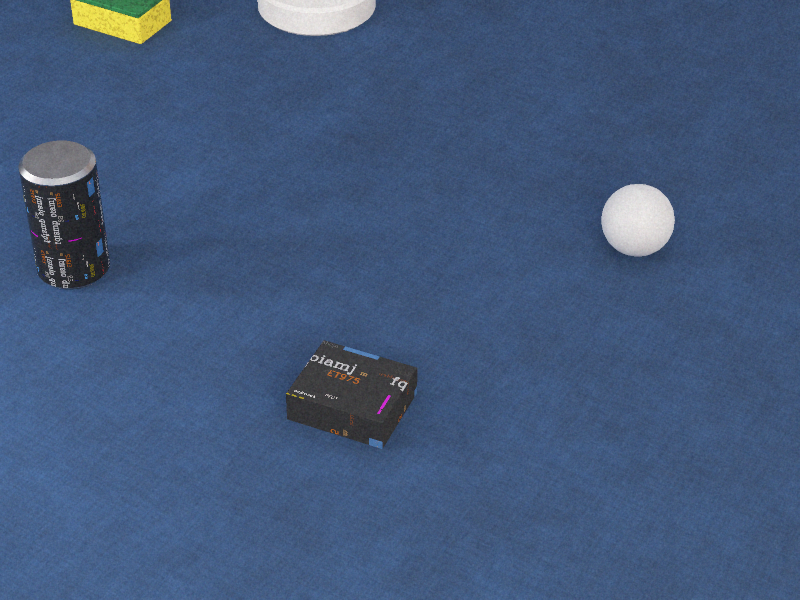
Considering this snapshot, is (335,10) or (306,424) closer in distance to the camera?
(306,424)

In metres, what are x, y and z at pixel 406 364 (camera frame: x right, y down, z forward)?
(0.005, 0.053, 1.302)

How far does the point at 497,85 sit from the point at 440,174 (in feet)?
0.582

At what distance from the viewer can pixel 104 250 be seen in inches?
55.86

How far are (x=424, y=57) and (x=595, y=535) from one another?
0.705m

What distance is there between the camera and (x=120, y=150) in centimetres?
159.0

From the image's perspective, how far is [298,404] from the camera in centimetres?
127.6

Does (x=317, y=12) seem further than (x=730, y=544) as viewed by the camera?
Yes

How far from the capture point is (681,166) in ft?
5.173

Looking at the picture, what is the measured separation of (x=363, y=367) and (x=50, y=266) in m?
0.311

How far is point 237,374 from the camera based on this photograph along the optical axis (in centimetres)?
133.6

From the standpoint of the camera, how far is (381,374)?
129.2 cm

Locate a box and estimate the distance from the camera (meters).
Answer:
(352, 394), 1.274 meters

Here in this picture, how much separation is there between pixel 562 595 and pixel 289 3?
844 mm

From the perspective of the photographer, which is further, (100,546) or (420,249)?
(420,249)

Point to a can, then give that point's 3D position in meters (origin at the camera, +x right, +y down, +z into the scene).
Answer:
(65, 214), at (-0.289, -0.074, 1.363)

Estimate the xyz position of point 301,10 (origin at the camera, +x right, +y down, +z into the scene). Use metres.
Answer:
(-0.109, -0.320, 1.745)

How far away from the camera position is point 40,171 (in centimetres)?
135.1

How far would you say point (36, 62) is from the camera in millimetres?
1718
